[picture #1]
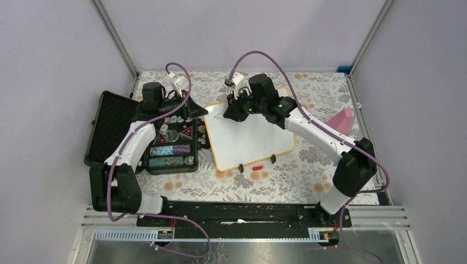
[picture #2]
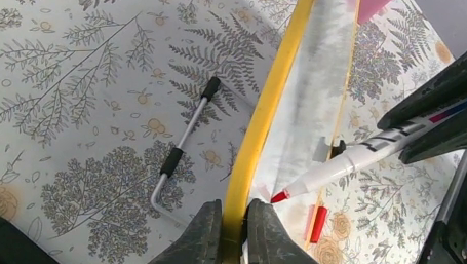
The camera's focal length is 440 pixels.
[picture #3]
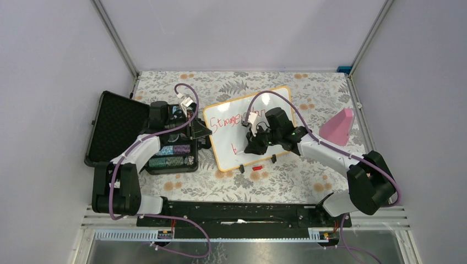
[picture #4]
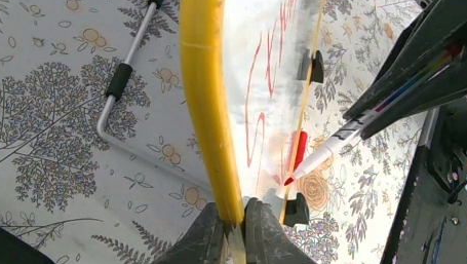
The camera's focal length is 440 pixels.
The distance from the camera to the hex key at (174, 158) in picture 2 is 385 millimeters.
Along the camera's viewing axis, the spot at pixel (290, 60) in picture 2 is 155 millimeters out.
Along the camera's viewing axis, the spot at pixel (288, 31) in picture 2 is 165 millimeters out.
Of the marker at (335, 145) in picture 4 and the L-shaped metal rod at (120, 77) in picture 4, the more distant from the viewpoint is the L-shaped metal rod.
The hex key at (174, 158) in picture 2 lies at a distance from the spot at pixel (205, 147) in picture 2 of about 38 millimeters.
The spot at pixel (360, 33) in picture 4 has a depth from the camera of 535 millimeters.
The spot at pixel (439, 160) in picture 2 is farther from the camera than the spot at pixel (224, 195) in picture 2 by 222 millimeters.
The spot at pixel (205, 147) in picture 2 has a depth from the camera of 413 millimeters.
